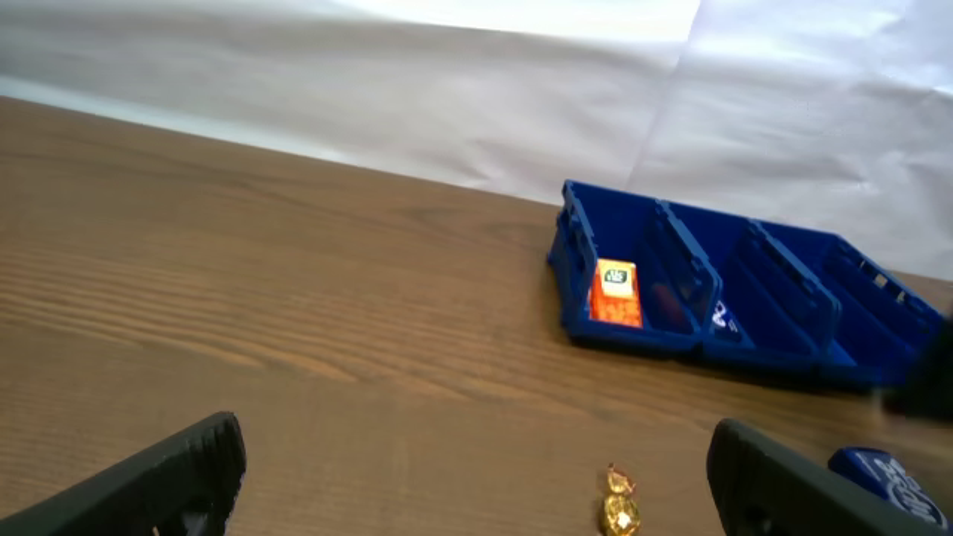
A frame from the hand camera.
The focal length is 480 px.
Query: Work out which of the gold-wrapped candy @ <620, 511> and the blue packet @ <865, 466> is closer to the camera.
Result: The gold-wrapped candy
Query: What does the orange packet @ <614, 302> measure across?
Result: 4 centimeters
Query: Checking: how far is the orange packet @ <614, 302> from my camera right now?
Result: 39 centimeters
